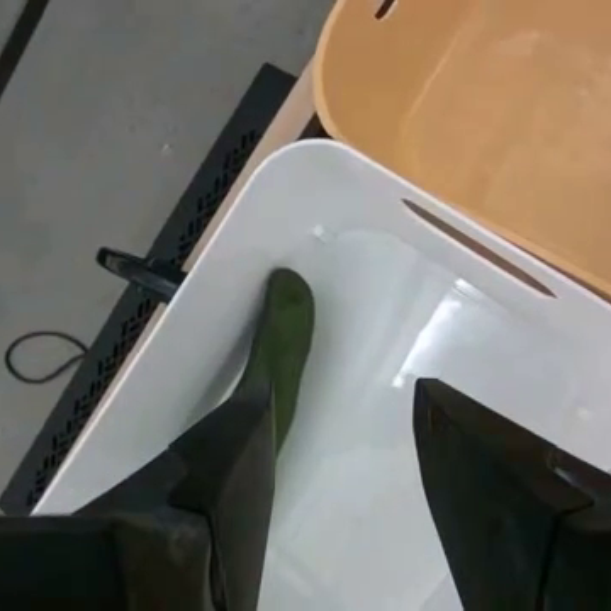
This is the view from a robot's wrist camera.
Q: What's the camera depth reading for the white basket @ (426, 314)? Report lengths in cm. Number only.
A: 23.4
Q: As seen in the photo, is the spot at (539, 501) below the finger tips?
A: yes
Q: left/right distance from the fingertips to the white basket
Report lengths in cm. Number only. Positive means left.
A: -4.6
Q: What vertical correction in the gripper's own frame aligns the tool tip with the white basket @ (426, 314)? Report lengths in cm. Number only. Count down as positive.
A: 2.6
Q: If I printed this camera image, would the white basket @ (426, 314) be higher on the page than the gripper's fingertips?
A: yes
